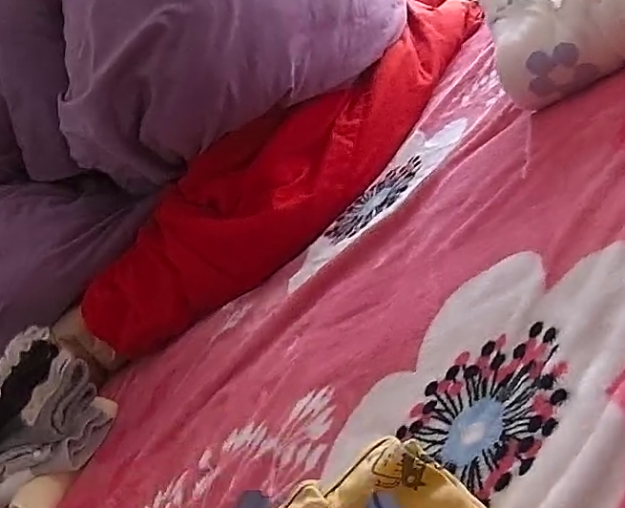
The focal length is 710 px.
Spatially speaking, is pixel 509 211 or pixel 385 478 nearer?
pixel 385 478

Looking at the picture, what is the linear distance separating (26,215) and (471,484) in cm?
76.0

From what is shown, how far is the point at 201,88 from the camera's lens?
71.9cm

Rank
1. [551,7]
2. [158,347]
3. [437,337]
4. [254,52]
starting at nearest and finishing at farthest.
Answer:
1. [437,337]
2. [551,7]
3. [254,52]
4. [158,347]

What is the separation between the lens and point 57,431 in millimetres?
676

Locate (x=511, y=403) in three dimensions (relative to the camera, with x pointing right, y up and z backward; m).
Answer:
(0.095, -0.069, -0.323)

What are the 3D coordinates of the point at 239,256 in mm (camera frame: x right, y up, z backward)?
(-77, -2, -742)

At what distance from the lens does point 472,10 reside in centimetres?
96.0

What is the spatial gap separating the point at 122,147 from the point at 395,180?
1.027 feet

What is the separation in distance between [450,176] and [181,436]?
312 mm

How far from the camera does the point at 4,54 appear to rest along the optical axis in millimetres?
825

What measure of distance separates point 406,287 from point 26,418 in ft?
1.385

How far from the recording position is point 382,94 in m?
0.785

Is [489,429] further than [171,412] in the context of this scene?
No

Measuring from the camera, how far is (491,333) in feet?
1.234

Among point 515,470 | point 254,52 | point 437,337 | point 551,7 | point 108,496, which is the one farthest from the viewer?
point 254,52

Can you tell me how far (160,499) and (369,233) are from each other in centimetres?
27.2

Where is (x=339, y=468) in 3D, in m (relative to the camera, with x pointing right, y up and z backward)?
(0.015, -0.120, -0.388)

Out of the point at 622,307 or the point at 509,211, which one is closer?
the point at 622,307

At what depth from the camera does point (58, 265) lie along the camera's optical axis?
2.815 ft

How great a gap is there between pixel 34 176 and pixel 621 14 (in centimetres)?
78.4

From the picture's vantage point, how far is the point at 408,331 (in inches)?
17.02

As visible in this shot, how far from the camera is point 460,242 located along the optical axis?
0.474 metres
